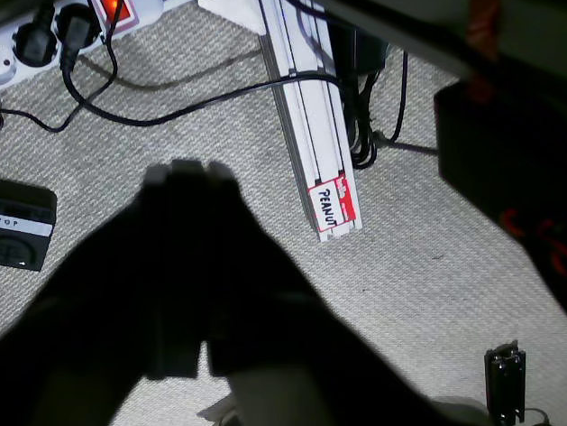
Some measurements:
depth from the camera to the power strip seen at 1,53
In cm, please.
34.5 cm

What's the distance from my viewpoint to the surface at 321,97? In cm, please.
43.2 cm

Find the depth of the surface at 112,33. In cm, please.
35.8 cm

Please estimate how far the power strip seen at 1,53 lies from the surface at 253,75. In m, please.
0.221 m

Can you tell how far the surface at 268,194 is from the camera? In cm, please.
54.2 cm

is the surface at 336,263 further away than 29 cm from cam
yes

